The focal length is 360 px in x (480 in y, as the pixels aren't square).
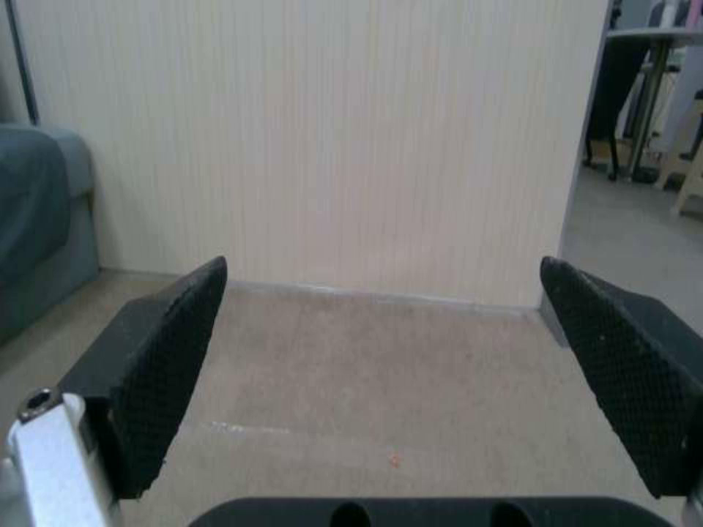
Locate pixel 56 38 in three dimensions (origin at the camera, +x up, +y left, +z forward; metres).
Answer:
(0.387, 0.686, 0.826)

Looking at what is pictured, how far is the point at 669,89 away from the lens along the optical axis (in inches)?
124.20

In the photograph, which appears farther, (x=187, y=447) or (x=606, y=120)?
(x=606, y=120)

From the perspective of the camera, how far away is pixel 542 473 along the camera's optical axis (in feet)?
1.844

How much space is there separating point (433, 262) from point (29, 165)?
35.95 inches

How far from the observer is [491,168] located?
2.841 feet

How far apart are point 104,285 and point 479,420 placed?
0.935 metres

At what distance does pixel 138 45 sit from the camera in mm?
821

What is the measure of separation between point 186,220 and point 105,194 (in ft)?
0.705

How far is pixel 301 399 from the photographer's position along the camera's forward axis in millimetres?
664

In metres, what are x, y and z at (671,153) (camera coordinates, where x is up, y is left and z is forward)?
(0.522, -2.067, 2.297)

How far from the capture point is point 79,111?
87.3 centimetres

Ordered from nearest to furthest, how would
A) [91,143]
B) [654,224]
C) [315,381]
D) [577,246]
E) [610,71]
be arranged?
[315,381], [91,143], [577,246], [654,224], [610,71]

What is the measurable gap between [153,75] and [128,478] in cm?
94.7

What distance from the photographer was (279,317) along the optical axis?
2.856 ft

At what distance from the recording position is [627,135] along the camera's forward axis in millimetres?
2844

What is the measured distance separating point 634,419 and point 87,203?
44.77 inches

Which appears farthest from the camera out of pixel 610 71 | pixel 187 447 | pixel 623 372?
pixel 610 71

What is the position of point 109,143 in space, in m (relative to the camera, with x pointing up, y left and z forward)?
(0.222, 0.611, 0.893)

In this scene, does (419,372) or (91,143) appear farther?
(91,143)

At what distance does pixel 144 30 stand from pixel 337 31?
0.441m

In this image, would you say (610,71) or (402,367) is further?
(610,71)

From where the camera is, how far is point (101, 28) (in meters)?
0.814
